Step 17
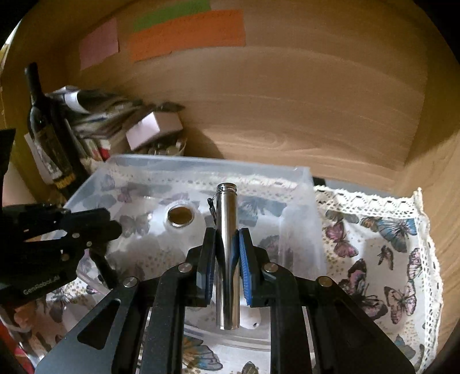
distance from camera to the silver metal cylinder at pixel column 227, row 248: 4.3 in.
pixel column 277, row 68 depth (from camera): 7.8 in.
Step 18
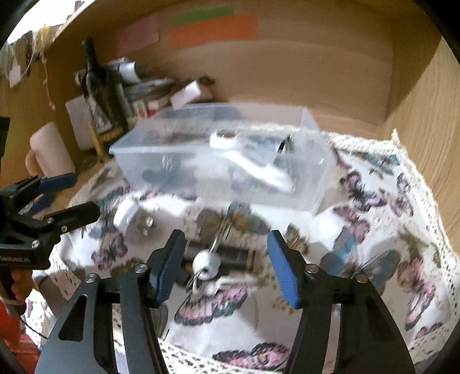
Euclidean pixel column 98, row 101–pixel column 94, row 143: 5.5 in.
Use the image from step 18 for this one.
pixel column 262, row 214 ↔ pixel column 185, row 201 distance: 3.7 in.
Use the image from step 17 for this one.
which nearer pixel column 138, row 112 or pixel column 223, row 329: Pixel column 223, row 329.
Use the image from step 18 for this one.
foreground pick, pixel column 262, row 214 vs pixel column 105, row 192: Pixel column 262, row 214.
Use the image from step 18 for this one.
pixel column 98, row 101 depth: 9.8 in.
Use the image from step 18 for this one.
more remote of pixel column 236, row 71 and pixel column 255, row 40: Pixel column 236, row 71.
